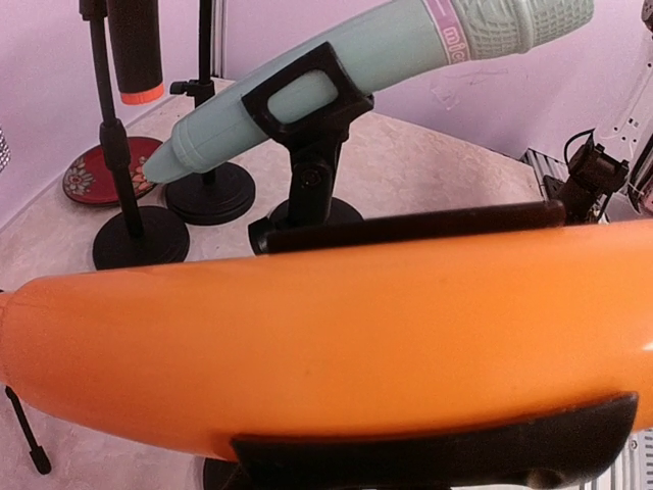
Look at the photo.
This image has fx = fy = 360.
Which is closer to the camera if you compare pixel (263, 111) and pixel (149, 62)?
Answer: pixel (263, 111)
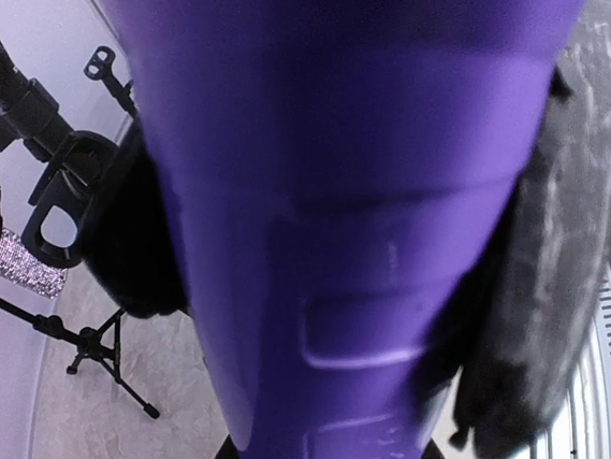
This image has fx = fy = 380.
Which is closer to the camera if you compare pixel (178, 404) and pixel (441, 137)?
Answer: pixel (441, 137)
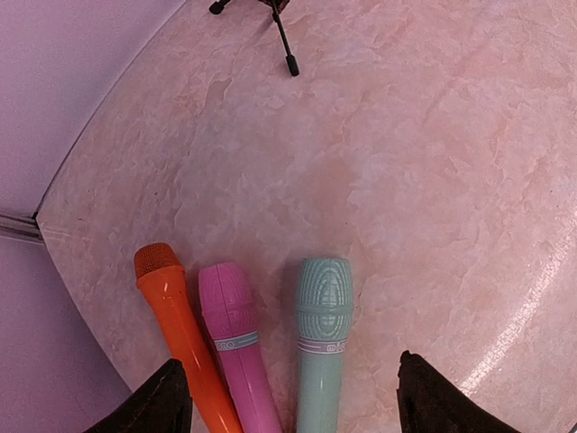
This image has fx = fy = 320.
Which is closer to the camera if you compare pixel (451, 86) and pixel (260, 95)?
Answer: pixel (451, 86)
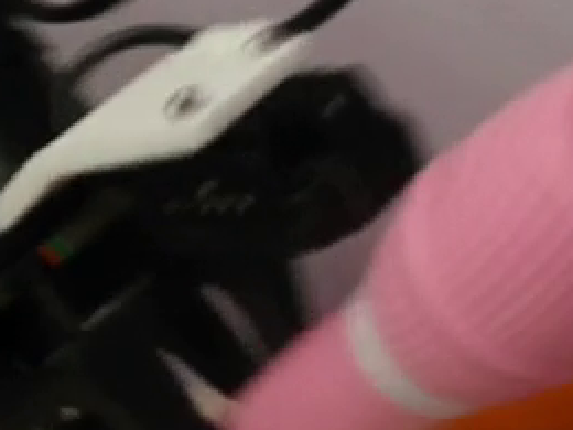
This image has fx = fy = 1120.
Which is closer to the camera if you compare pixel (408, 69) and pixel (347, 78)?
Answer: pixel (347, 78)
